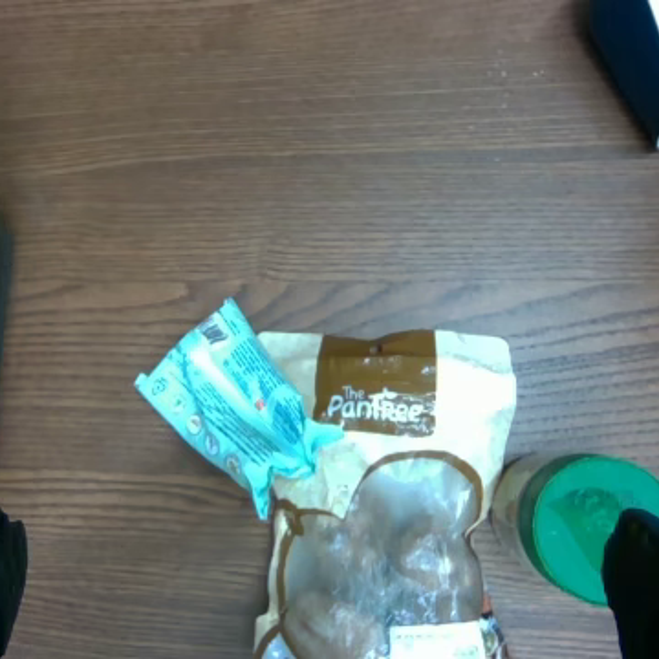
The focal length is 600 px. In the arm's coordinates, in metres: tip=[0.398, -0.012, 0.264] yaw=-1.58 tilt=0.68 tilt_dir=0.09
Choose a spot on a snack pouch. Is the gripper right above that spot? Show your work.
Snack pouch: at (376, 577)
Spot straight below the gripper: (329, 486)
Gap right in the picture: about 0.024 m
Gap up in the picture: about -0.047 m
Picture right, in the arm's axes = (cos(yaw), sin(yaw)) = (cos(-1.58), sin(-1.58)) = (-0.009, -1.000)
Picture up, in the arm's axes = (-sin(yaw), cos(yaw)) = (1.000, -0.009)
Move = gap right * picture right + gap up * picture up = 0.024 * (-0.009, -1.000) + (-0.047) * (1.000, -0.009) = (-0.047, -0.024) m
Target = tip + move = (0.398, -0.012) + (-0.047, -0.024) = (0.351, -0.036) m
Distance to move = sqrt((-0.047)^2 + (-0.024)^2) = 0.053 m
Lined up (within 0.02 m)? 0.053 >= 0.02, so no
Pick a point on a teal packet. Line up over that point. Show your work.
Teal packet: at (216, 390)
Spot straight below the gripper: (329, 486)
Gap right in the picture: about -0.063 m
Gap up in the picture: about 0.051 m
Picture right, in the arm's axes = (cos(yaw), sin(yaw)) = (cos(-1.58), sin(-1.58)) = (-0.009, -1.000)
Picture up, in the arm's axes = (-sin(yaw), cos(yaw)) = (1.000, -0.009)
Move = gap right * picture right + gap up * picture up = -0.063 * (-0.009, -1.000) + 0.051 * (1.000, -0.009) = (0.052, 0.063) m
Target = tip + move = (0.398, -0.012) + (0.052, 0.063) = (0.450, 0.051) m
Distance to move = sqrt(0.052^2 + 0.063^2) = 0.082 m
Lined up already (within 0.02 m)? 0.082 >= 0.02, so no
